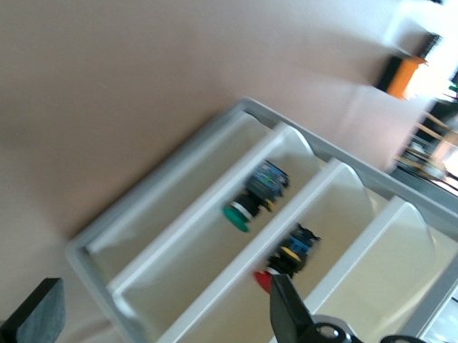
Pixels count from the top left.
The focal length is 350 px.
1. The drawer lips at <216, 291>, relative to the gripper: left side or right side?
Right
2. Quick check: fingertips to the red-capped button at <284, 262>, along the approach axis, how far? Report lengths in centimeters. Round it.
21 cm
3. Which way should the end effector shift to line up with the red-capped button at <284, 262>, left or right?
Right
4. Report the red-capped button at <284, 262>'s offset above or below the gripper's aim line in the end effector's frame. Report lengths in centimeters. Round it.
Down by 8 cm
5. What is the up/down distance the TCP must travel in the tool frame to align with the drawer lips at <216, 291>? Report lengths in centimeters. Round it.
Down by 7 cm
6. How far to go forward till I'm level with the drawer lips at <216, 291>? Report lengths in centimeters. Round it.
14 cm
